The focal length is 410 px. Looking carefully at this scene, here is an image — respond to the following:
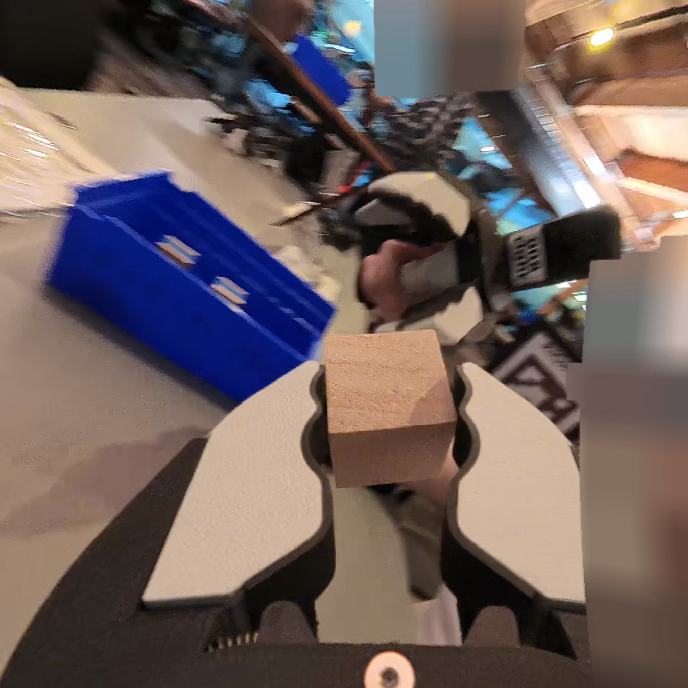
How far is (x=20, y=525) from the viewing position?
26.9cm

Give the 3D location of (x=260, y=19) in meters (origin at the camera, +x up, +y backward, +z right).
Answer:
(1.423, -2.097, -0.335)

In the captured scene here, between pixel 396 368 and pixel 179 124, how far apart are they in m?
1.38

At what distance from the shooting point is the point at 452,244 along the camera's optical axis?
0.971 ft

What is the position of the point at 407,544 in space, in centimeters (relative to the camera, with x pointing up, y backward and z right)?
(-35.9, -68.3, 11.8)

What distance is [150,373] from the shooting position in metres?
0.44

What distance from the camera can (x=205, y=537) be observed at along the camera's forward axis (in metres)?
0.07

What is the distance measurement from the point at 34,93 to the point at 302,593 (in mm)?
1008

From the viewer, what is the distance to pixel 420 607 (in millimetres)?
488

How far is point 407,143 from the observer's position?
216.9cm

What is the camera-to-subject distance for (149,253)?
413 millimetres

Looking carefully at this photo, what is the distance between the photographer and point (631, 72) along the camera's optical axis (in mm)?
4574

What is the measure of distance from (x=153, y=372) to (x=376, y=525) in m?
0.31

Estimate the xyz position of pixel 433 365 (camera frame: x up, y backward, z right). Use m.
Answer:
(-0.008, -0.130, 0.030)

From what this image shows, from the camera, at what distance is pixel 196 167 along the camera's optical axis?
3.687 ft
